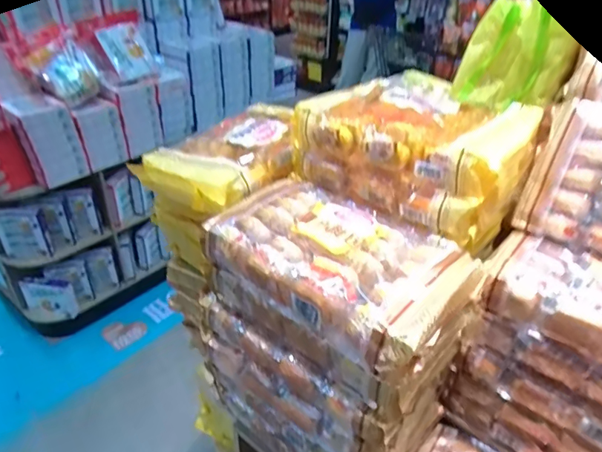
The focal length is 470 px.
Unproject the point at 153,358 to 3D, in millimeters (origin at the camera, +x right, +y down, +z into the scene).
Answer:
(-522, 467, 1655)

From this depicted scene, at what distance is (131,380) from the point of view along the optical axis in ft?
5.439

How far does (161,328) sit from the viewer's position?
2.024m

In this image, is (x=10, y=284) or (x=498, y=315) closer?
(x=498, y=315)

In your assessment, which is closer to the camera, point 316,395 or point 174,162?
point 316,395

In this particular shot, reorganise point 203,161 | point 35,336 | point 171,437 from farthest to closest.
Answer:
1. point 35,336
2. point 171,437
3. point 203,161

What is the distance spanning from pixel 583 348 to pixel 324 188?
1.357 ft

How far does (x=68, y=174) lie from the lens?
172.7 cm

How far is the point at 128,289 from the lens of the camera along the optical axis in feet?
6.862

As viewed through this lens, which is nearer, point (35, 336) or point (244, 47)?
point (244, 47)

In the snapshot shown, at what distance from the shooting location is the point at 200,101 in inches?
69.51

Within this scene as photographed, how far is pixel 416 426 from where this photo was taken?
656mm

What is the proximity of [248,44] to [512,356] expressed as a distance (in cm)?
162.4

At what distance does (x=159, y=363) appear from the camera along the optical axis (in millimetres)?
1639

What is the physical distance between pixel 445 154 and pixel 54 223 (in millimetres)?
1573

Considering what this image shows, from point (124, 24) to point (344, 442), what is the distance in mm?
1292

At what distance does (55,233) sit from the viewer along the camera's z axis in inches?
68.89

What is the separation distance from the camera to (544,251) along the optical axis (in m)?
0.634

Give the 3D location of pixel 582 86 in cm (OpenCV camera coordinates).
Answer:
(37.5, -18.6, 62.5)

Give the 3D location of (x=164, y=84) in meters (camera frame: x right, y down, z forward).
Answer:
(-0.471, -0.489, 1.618)

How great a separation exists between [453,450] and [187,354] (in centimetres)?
106.9

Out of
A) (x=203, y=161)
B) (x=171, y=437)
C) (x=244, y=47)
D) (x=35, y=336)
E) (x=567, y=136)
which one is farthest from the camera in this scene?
(x=35, y=336)

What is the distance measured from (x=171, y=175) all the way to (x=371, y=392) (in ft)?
1.485
